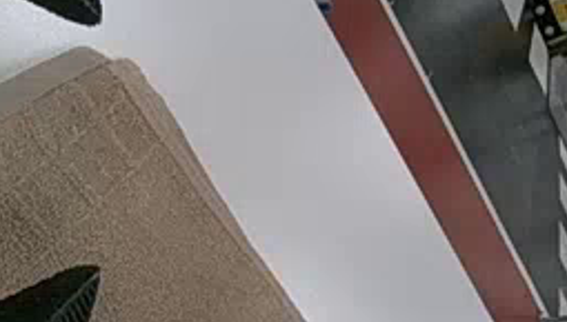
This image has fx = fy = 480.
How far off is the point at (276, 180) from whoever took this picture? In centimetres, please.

34.7 cm

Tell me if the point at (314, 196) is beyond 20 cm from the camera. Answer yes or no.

yes

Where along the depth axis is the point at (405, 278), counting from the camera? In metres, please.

0.443 m

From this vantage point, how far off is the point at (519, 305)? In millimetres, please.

3016 mm

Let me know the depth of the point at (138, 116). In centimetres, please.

27.3 cm

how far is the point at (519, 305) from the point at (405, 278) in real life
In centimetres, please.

302.2 cm

